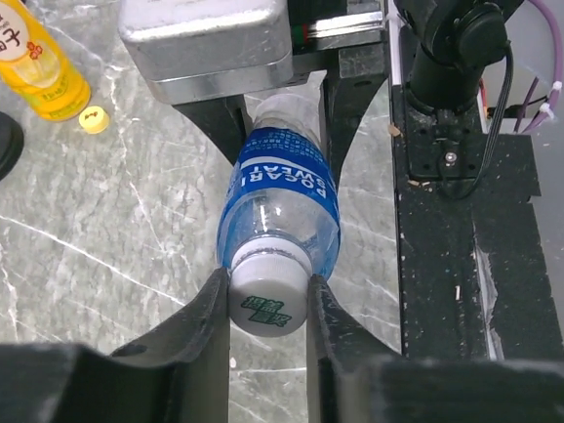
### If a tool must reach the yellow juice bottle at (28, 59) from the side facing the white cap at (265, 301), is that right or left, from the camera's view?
Right.

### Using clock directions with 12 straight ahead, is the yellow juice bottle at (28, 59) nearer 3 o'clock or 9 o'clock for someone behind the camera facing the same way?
9 o'clock.

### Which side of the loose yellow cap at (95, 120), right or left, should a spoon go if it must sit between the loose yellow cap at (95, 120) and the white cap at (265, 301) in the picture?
Right.

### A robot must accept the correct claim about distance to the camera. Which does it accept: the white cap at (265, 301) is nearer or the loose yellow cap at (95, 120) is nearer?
The white cap is nearer.

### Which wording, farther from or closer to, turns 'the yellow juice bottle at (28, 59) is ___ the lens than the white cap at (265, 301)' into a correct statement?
Farther from.

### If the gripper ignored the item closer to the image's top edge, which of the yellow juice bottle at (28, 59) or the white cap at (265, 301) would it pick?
The white cap.

